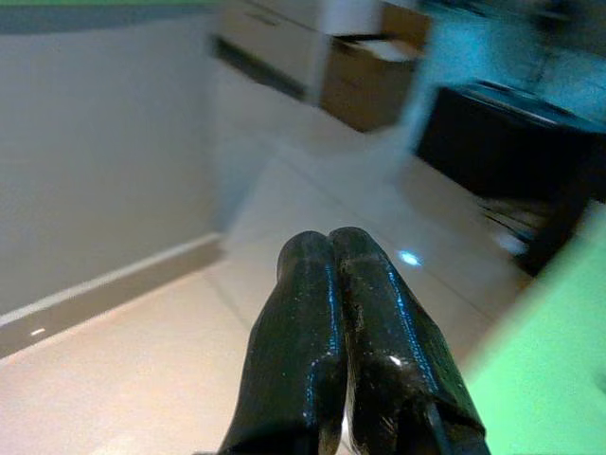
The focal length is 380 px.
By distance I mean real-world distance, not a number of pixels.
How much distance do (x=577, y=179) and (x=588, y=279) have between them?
743mm

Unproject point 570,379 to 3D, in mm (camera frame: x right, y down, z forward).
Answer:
(157, 90, 225)

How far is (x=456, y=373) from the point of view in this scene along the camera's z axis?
0.199 feet

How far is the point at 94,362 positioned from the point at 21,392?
0.408 ft

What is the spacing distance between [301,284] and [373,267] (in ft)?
0.047

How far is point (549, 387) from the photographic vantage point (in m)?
0.219

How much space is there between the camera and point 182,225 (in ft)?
2.832

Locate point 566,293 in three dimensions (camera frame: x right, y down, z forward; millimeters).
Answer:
(197, 50, 285)

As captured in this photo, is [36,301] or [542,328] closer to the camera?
[542,328]

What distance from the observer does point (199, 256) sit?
0.932m

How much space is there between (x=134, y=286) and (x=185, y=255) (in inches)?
5.14

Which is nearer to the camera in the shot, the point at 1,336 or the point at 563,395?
the point at 563,395

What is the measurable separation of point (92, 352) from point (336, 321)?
0.878m

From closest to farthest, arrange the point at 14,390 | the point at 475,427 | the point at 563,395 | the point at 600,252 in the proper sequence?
the point at 475,427 → the point at 563,395 → the point at 600,252 → the point at 14,390

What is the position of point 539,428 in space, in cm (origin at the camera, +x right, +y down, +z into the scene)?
(12.2, 10.5, 19.9)

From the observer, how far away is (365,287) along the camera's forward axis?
0.067 metres

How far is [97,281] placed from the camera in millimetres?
828

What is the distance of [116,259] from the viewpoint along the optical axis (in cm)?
82.3

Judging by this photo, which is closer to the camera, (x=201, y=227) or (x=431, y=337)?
(x=431, y=337)

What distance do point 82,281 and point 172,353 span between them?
24.7 cm

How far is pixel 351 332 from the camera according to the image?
63 mm

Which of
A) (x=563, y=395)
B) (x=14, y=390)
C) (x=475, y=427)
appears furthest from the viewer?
(x=14, y=390)

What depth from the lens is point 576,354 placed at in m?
0.240
